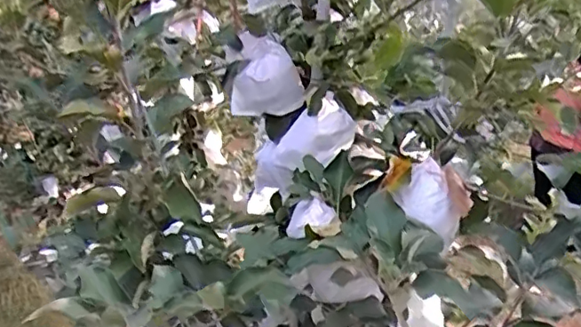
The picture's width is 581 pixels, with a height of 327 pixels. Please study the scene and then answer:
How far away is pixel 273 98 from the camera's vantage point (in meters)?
1.070

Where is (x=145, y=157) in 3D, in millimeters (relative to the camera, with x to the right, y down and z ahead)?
(-220, -9, 886)

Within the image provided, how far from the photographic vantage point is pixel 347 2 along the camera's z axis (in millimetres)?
1002

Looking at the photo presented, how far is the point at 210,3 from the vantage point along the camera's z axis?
58.67 inches

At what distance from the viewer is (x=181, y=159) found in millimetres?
1660

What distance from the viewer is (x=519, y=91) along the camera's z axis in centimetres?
115.7

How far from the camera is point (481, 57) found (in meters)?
0.687

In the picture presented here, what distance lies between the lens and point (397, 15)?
33.70 inches

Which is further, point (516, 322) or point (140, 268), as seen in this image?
point (140, 268)

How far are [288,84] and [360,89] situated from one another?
0.441ft

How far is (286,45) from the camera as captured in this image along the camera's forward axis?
42.08 inches

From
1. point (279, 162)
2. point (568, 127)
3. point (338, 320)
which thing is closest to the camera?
point (338, 320)

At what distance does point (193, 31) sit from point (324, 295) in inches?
37.50

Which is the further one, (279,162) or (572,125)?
(572,125)

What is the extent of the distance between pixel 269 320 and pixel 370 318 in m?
0.370

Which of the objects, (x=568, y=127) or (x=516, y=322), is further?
(x=568, y=127)

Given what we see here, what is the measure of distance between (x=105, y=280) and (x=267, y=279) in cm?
18.8

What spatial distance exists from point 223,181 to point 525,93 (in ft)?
2.766

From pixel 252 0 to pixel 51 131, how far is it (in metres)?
1.456

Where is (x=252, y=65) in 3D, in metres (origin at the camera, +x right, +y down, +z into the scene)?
(-0.067, -0.175, 1.044)

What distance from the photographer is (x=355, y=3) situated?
1.002 m

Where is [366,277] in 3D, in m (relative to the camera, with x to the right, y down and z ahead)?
(0.104, 0.157, 0.803)

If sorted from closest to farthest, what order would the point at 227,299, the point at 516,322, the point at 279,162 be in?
the point at 227,299, the point at 516,322, the point at 279,162
